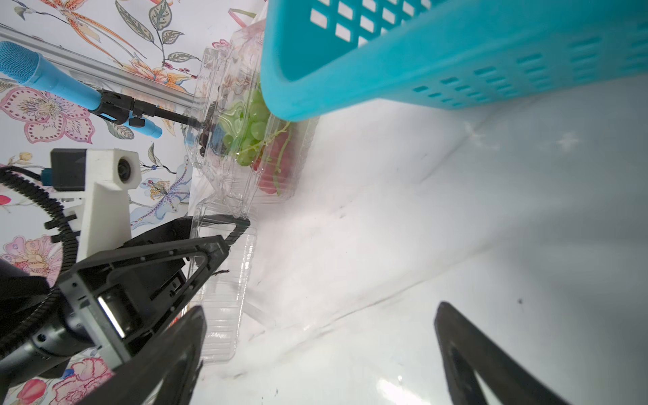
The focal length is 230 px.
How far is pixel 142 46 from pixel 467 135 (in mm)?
668

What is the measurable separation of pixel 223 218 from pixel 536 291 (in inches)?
9.58

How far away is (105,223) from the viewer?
0.560 feet

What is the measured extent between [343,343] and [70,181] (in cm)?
22.6

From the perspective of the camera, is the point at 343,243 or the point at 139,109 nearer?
the point at 343,243

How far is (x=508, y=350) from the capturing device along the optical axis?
10.6 centimetres

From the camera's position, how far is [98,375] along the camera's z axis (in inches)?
21.91

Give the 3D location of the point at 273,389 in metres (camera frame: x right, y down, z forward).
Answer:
(-0.045, 0.191, 0.238)

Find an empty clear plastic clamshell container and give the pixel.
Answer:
[224, 308]

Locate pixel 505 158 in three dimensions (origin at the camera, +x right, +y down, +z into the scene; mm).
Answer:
(96, -17, 115)

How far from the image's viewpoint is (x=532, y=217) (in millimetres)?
105

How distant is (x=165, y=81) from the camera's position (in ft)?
2.07

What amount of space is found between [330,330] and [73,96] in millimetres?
509

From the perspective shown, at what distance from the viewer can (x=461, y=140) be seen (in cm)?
13.1

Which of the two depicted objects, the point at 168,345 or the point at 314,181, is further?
the point at 314,181

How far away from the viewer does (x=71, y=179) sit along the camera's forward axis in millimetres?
158

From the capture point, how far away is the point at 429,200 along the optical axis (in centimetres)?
14.1

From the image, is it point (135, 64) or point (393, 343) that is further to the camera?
point (135, 64)
